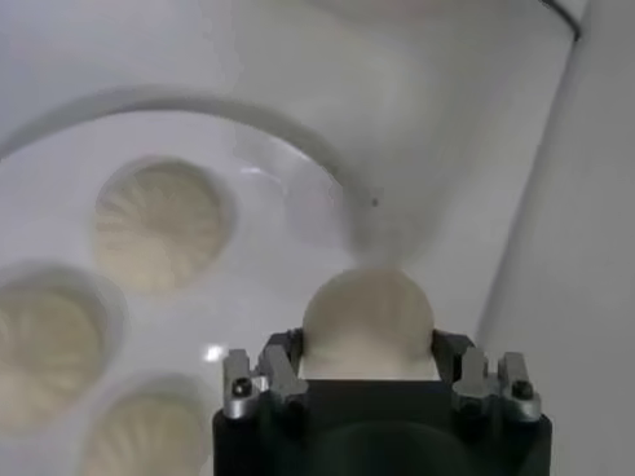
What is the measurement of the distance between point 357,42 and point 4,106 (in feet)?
0.887

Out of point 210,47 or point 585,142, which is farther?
point 585,142

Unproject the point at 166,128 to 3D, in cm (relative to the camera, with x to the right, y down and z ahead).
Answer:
(-10.9, -7.9, 31.5)

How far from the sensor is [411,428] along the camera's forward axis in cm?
13.7

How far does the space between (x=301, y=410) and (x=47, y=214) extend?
24.4cm

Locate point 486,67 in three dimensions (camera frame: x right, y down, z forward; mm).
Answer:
(175, -175, 424)

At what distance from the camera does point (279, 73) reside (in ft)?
1.161

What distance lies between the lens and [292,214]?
35.5cm

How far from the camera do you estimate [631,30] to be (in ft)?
1.260

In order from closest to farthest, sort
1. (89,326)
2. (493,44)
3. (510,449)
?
(510,449) < (89,326) < (493,44)

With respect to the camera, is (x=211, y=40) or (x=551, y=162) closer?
(x=211, y=40)

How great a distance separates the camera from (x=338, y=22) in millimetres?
367

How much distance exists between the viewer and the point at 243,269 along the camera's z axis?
0.351 m

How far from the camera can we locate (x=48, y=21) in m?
0.300

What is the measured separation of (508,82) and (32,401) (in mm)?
506

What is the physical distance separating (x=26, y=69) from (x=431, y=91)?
12.79 inches

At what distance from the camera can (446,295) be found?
0.427 metres

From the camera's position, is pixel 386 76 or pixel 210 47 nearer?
pixel 210 47

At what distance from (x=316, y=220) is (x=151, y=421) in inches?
8.04

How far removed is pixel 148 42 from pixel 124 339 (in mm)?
221

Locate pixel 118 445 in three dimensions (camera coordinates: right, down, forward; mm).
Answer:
(-151, 158, 330)

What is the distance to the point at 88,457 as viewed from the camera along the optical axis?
32.3 cm

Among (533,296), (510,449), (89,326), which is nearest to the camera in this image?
(510,449)
